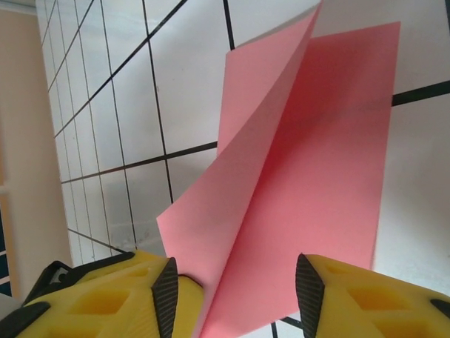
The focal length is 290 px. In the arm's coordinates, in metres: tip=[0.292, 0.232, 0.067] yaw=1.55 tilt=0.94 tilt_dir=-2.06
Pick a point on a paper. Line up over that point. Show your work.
Paper: pixel (291, 187)
Going straight down, the gripper lands at: (333, 233)
Offset right in the picture ≈ -0.022 m
Offset up in the picture ≈ 0.018 m
Picture right, in the arm's axes = (cos(yaw), sin(yaw)) = (cos(1.55), sin(1.55)) = (0.021, 1.000)
Picture up, in the arm's axes = (-sin(yaw), cos(yaw)) = (-1.000, 0.021)
Move = offset right * picture right + offset up * picture up = -0.022 * (0.021, 1.000) + 0.018 * (-1.000, 0.021) = (-0.018, -0.022) m
New position = tip + move = (0.292, 0.232) + (-0.018, -0.022) = (0.274, 0.210) m
Distance to move = sqrt((-0.018)^2 + (-0.022)^2) = 0.028 m
Lined up already (within 0.02 m)? 0.028 >= 0.02, so no
